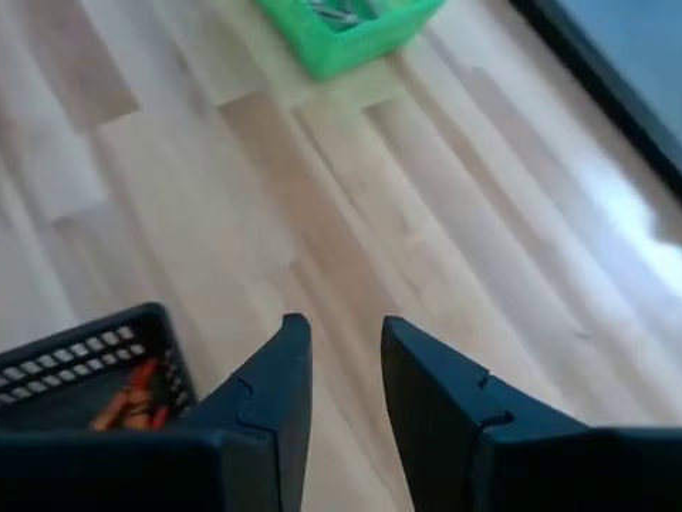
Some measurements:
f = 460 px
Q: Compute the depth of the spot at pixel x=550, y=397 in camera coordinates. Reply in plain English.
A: In camera coordinates, the spot at pixel x=550, y=397 has a depth of 11.5in.
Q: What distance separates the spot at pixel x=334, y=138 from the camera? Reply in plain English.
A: From the viewpoint of this photo, the spot at pixel x=334, y=138 is 12.5in away.
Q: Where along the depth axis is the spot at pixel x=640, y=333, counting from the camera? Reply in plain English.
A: Looking through the camera, the spot at pixel x=640, y=333 is about 12.7in away.
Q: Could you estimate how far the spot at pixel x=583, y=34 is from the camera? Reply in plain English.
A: In this image, the depth of the spot at pixel x=583, y=34 is roughly 15.2in.
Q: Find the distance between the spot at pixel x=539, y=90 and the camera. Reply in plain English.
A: The distance from the camera to the spot at pixel x=539, y=90 is 14.9in.
